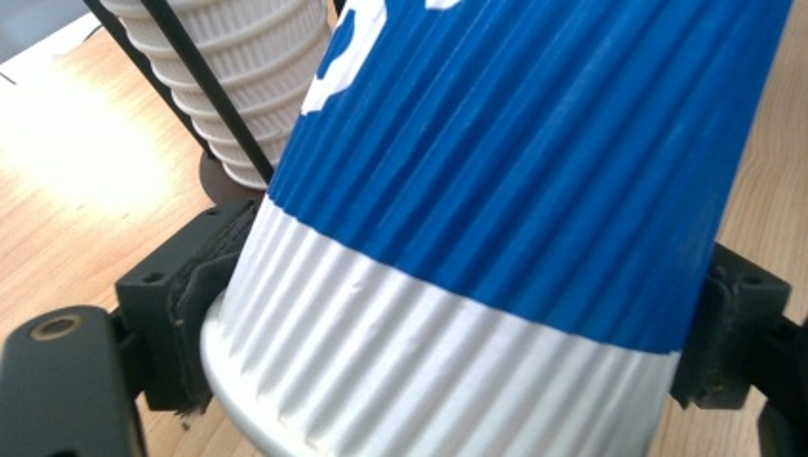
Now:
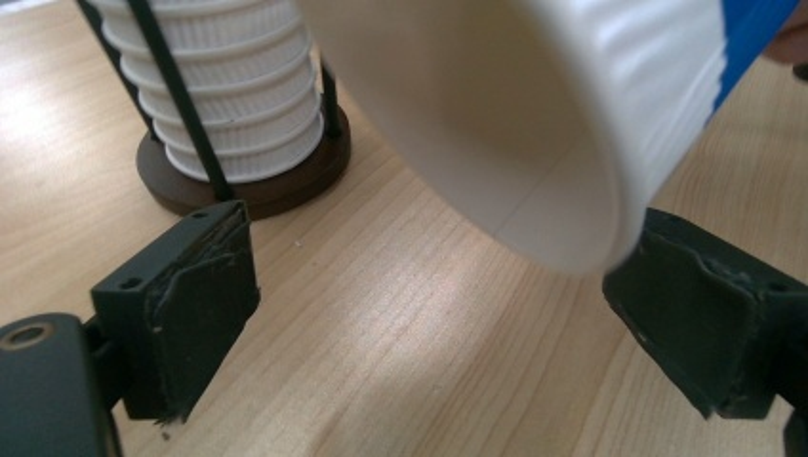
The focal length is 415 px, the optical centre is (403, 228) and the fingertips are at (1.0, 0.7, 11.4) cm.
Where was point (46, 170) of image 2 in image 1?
[129, 201]
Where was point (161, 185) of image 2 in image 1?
[226, 200]
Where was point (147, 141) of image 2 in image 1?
[205, 161]
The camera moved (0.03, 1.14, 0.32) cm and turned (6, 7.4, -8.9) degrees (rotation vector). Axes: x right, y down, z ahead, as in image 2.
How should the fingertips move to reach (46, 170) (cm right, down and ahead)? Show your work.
In image 1: (129, 201)
Lens distortion: small
With the camera's turn undone = (129, 201) rotated by (-6, -7.4, 8.9) degrees = (52, 193)
Parallax in y = 193 − 170 = 23 px
Pixels from centre = 193 − 228 = -35 px
Depth = (focal length × move down − pixels from centre × move ahead) ÷ parallax = (415 × 1.14 − (-35) × 0.32) ÷ 23 = (473.1 − (-11.2)) ÷ 23 = 484.3 ÷ 23 = 21.1 cm
Right of the camera ≈ -18.4 cm
Down from the camera ≈ -3.0 cm
Offset = (right, down, depth) − fingertips = (-18.4, -3.0, 21.1) − (1.0, 0.7, 11.4) = (-19.4, -3.7, 9.7) cm
Would the fingertips close on that exact spot? no
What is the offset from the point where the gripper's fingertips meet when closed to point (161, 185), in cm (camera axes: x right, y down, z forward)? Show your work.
In image 1: (226, 200)
Lens distortion: small
With the camera's turn undone = (226, 200) rotated by (-6, -7.4, 8.9) degrees = (164, 210)
Parallax in y = 210 − 185 = 25 px
Pixels from centre = 210 − 228 = -18 px
Depth = (focal length × move down − pixels from centre × move ahead) ÷ parallax = (415 × 1.14 − (-18) × 0.32) ÷ 25 = (473.1 − (-5.76)) ÷ 25 = 478.86 ÷ 25 = 19.2 cm
Right of the camera = (x − centre x) × depth ÷ focal length = (161 − 403) × 19.2 ÷ 415 = -11.2 cm
Down from the camera = (y − centre y) × depth ÷ focal length = (185 − 228) × 19.2 ÷ 415 = -2.0 cm
Offset = (right, down, depth) − fingertips = (-11.2, -2.0, 19.2) − (1.0, 0.7, 11.4) = (-12.2, -2.7, 7.8) cm
Would the fingertips close on that exact spot? no
